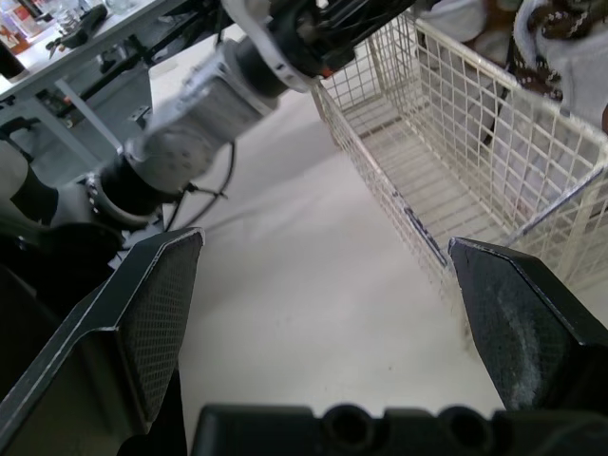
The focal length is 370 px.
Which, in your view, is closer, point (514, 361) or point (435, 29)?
point (514, 361)

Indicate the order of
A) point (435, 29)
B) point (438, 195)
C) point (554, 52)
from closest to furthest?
point (554, 52), point (435, 29), point (438, 195)

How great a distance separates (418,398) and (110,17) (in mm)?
1220

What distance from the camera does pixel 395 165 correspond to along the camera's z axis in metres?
0.33

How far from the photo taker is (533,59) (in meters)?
0.16

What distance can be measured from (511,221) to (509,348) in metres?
0.21

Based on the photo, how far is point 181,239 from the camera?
8.7 cm

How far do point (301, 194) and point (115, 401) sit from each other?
30.7 centimetres

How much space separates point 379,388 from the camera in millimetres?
235

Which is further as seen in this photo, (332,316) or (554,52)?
(332,316)

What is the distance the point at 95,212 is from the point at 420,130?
29.9 centimetres

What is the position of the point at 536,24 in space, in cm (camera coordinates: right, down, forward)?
(9.6, -8.4, 15.2)

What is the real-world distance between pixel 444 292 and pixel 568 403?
198 millimetres

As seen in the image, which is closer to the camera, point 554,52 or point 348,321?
point 554,52

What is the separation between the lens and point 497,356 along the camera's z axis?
0.257ft

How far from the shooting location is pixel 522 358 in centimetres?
7.1

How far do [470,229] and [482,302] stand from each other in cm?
20.2

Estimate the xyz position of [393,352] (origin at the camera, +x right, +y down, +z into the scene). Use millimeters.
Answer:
(59, 83, 244)

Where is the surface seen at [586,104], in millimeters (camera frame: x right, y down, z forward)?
(113, -49, 146)

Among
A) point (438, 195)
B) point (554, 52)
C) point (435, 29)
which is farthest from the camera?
point (438, 195)

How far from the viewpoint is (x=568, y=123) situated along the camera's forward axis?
149 mm

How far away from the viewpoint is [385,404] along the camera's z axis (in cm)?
22.9

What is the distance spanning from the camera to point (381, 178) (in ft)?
0.68
